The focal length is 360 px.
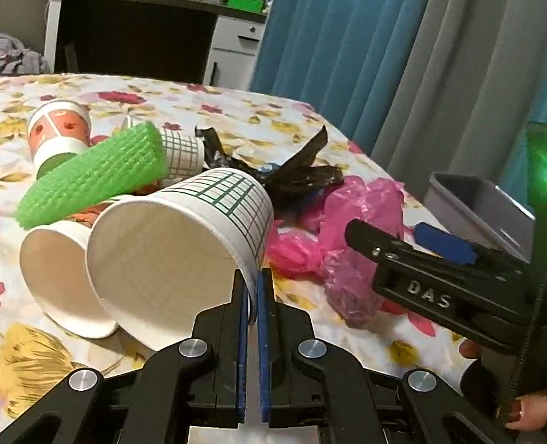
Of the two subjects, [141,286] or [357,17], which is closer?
[141,286]

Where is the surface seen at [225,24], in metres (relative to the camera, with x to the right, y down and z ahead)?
(-0.195, -0.828, 1.304)

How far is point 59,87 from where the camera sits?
494 millimetres

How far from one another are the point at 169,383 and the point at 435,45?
0.710 m

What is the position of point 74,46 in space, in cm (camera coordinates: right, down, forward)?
(-96.5, -84.3, 135.8)

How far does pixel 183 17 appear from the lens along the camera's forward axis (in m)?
1.314

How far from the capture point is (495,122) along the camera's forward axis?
54.2cm

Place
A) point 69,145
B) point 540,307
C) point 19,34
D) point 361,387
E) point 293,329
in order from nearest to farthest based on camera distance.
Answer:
point 361,387 < point 293,329 < point 540,307 < point 69,145 < point 19,34

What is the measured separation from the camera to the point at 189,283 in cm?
15.1

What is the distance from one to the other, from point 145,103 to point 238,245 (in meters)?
0.488

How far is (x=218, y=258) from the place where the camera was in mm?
158

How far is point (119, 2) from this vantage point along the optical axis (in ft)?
4.064

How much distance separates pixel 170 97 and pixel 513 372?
61.1cm

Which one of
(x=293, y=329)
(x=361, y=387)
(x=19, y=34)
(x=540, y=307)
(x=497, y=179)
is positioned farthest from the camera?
(x=19, y=34)

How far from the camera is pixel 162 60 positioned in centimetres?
144.5

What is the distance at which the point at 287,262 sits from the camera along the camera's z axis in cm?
27.9

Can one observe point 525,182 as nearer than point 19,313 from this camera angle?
No

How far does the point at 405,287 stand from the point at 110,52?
68.20 inches

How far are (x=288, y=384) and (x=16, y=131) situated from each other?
1.456 ft

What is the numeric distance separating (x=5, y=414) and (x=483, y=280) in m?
0.245

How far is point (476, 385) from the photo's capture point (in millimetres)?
157

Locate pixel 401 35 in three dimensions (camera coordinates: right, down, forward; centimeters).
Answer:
(28.4, -39.7, 65.1)
